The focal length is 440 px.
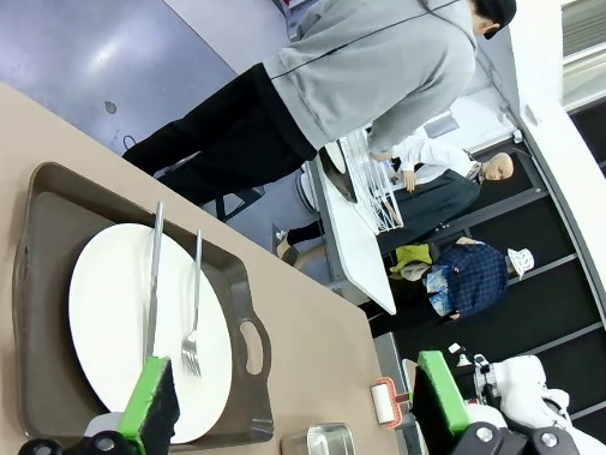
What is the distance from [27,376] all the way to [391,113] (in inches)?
43.31

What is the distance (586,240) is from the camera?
3682 mm

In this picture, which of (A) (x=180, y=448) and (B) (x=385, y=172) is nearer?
(A) (x=180, y=448)

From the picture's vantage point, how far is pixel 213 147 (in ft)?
4.018

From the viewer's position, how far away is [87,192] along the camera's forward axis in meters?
0.437

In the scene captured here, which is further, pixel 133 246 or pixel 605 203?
pixel 605 203

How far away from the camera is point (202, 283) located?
0.568 metres

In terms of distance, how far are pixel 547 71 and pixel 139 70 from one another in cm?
375.8

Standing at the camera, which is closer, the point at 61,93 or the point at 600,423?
the point at 61,93

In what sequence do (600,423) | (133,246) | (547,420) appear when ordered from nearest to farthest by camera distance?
(133,246) → (547,420) → (600,423)

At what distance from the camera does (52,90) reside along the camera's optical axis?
4.833ft

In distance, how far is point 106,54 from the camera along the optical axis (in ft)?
6.136

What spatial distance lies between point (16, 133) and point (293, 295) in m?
0.610

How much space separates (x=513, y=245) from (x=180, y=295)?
170.37 inches

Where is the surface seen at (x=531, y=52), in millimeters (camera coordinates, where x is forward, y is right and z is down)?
(3422, 2108, -1630)

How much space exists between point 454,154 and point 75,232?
2178mm

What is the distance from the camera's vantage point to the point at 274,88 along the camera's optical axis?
1.121 metres

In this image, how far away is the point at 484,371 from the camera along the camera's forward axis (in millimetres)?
977

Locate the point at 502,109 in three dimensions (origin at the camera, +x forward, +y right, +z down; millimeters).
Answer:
(4439, 2243, -1334)

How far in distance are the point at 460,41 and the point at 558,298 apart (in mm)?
3685

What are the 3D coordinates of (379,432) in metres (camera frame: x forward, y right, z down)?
(1.022, 0.201, 0.525)

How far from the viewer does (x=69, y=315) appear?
354 millimetres

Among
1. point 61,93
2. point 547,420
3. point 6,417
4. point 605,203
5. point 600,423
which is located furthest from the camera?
point 605,203
